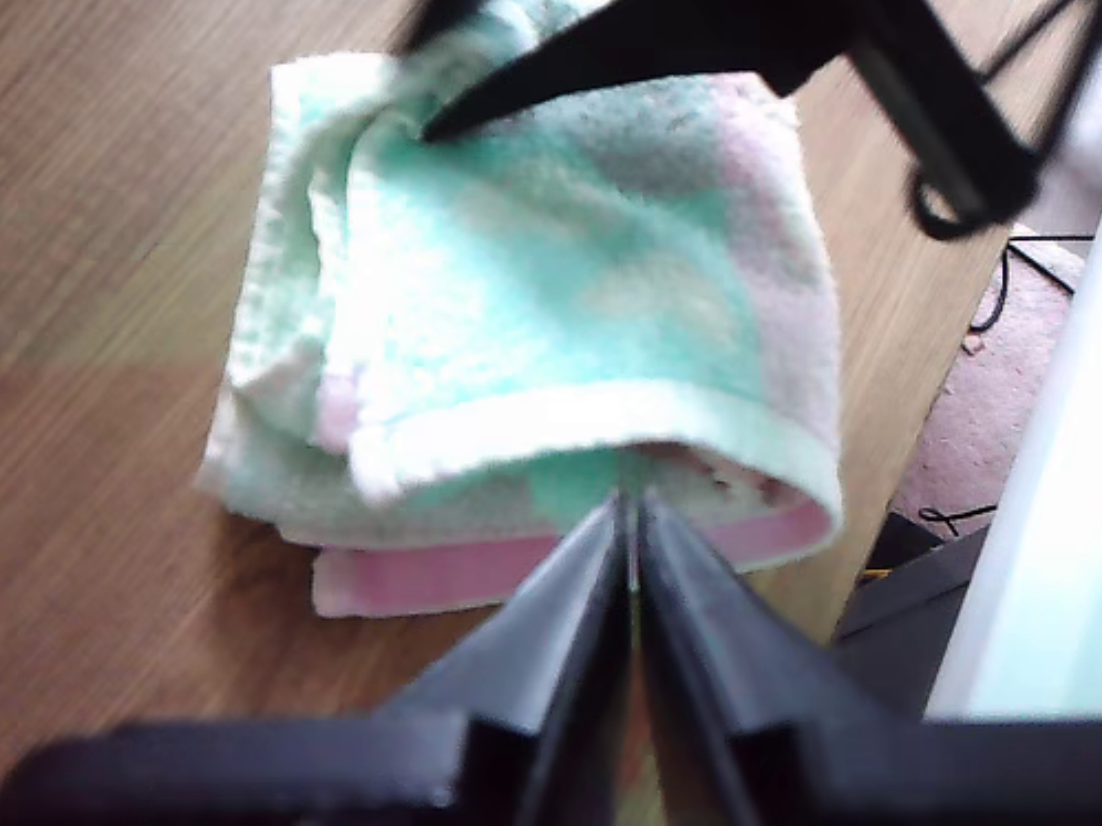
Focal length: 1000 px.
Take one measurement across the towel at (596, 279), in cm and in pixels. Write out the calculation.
Actual size ≈ 12.1 cm
Opposite edges: (234, 330), (822, 248)
Size in the image = √((822 − 234)² + (330 − 248)²) = 594 px
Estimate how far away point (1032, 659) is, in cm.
23.1
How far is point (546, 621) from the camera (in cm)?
9.5
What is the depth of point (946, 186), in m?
0.19
